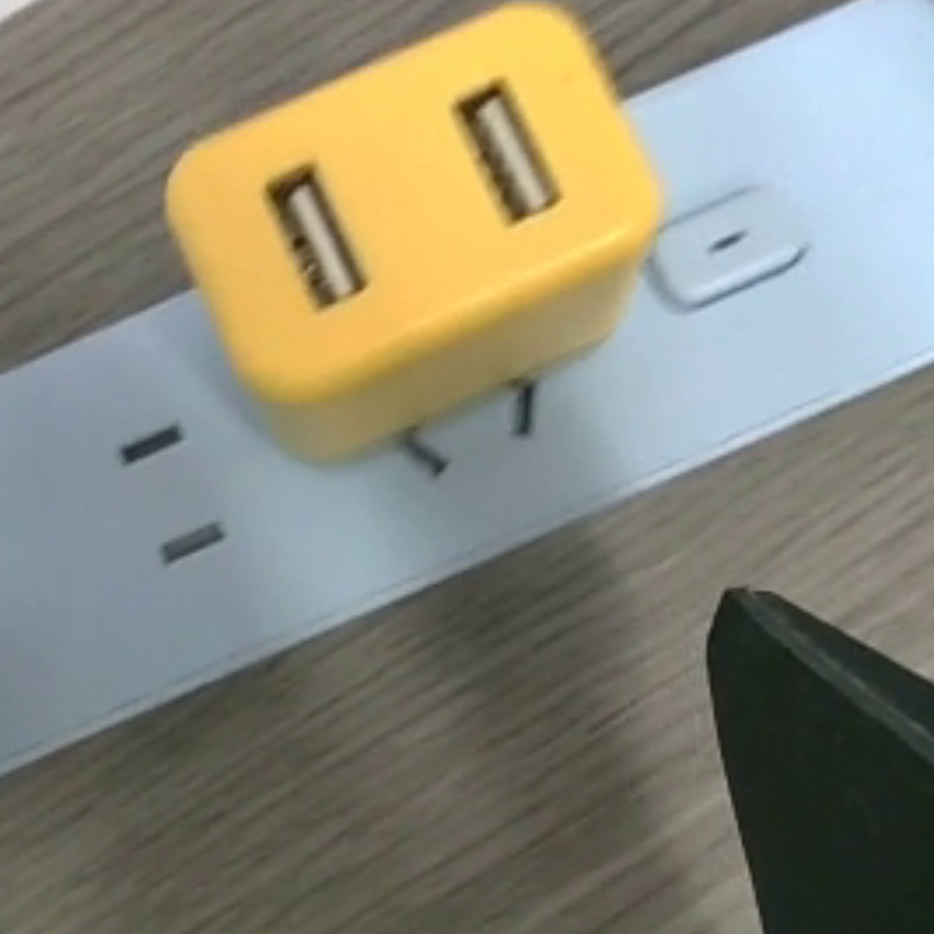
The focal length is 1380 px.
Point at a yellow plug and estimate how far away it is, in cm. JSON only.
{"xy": [418, 232], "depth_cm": 11.9}
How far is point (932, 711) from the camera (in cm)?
10.5
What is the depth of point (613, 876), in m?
0.180
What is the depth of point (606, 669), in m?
0.183
